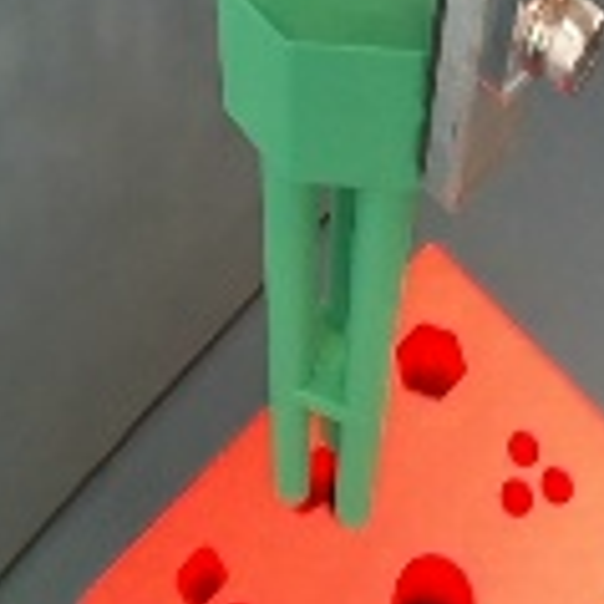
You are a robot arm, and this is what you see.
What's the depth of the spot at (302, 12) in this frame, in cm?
13.0
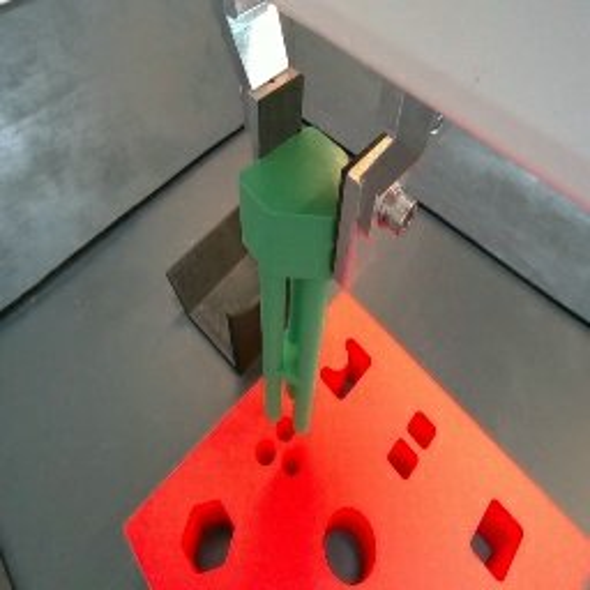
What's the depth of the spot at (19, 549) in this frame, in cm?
28.2
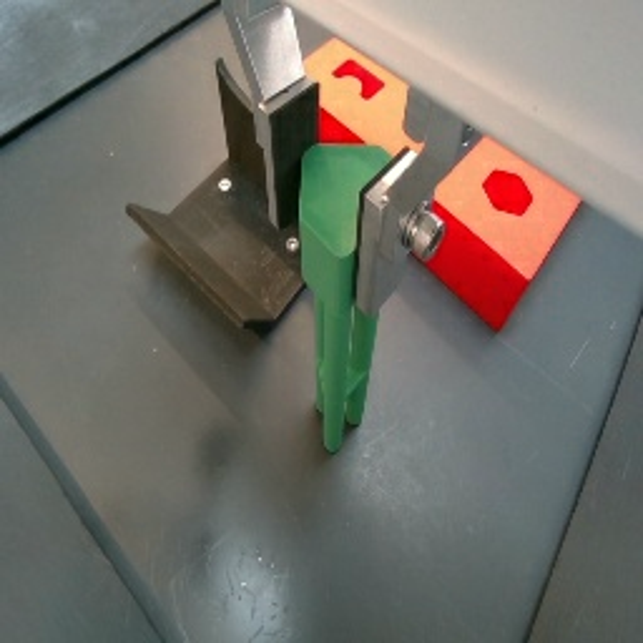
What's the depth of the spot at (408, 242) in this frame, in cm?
11.6
